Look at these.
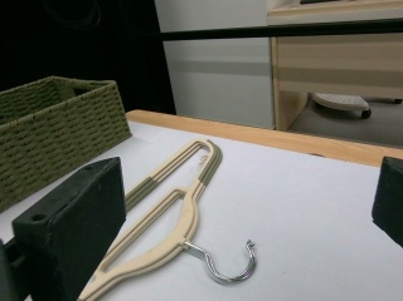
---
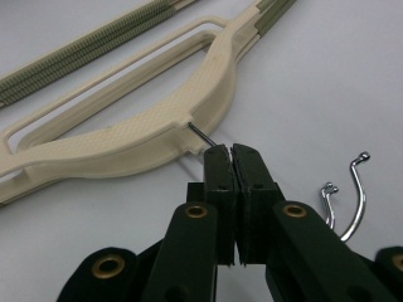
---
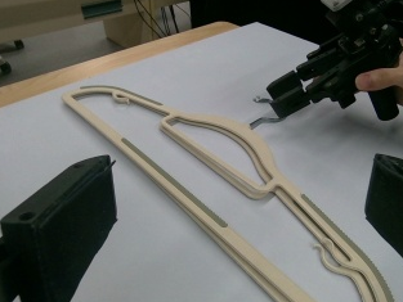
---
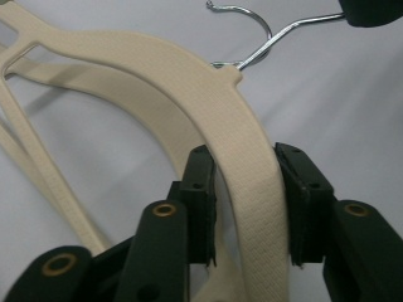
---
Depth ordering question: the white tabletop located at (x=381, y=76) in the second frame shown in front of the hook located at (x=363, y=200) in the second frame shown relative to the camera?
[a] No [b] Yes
a
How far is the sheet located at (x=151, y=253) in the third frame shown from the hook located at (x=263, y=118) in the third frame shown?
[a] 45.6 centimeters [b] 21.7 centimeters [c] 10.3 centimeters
b
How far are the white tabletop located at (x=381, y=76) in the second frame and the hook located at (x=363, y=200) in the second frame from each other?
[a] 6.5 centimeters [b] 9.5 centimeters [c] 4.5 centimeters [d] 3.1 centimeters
b
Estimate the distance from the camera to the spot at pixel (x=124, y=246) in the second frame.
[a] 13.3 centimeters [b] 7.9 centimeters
a
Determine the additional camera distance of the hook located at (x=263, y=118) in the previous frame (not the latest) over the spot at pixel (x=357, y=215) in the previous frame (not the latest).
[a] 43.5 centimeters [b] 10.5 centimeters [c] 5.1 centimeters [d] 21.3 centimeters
b
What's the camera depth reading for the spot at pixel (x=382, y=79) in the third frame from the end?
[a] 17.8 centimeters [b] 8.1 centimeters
a
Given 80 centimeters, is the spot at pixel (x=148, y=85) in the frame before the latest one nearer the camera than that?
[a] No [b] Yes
b
